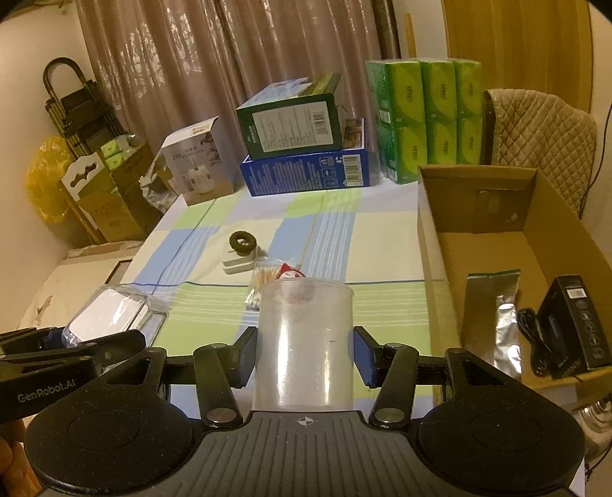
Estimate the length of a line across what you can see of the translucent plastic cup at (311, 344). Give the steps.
Physical size ≈ 4.3 cm
Opposite edges: (257, 343), (352, 345)
Apparent size = √((352 - 257)² + (345 - 343)²) = 95 px
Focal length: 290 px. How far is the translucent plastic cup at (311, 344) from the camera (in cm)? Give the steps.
Depth = focal length · physical size / apparent size = 290 · 4.3 / 95 = 13.1 cm
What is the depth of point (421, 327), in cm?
33.9
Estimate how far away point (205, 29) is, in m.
1.063
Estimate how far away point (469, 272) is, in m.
0.378
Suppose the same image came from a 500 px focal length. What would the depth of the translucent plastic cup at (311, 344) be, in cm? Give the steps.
Depth = focal length · physical size / apparent size = 500 · 4.3 / 95 = 22.6 cm
